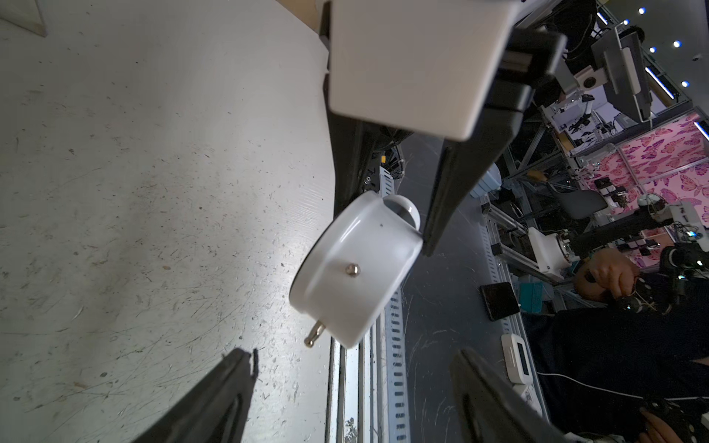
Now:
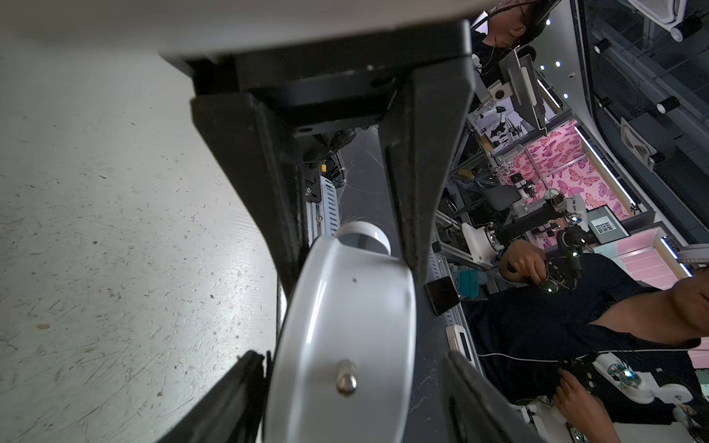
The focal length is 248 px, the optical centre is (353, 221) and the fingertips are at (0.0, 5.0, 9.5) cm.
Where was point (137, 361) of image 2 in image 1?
[226, 307]
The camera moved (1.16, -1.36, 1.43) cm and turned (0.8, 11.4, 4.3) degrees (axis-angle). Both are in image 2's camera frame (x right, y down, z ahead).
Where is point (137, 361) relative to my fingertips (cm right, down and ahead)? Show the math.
Match in image 1: (226, 307)
Lens distortion: small
Without the rotation = (226, 307) rotated by (-0.8, -11.4, -4.3) degrees = (163, 335)
Parallax in x = 163 - 137 = 26 px
Pixels from centre = 163 - 353 = -190 px
Depth = (focal length * move right - pixels from centre * move ahead) / parallax = (248 * 1.16 - (-190) * 1.43) / 26 = (287.68 - (-271.7)) / 26 = 559.38 / 26 = 21.5 cm
Right of the camera ≈ -18.8 cm
Down from the camera ≈ 11.4 cm
Offset = (right, down, depth) - fingertips = (-18.8, 11.4, 21.5) - (0.0, 5.0, 9.5) = (-18.8, 6.4, 12.0) cm
Between the fingers? no
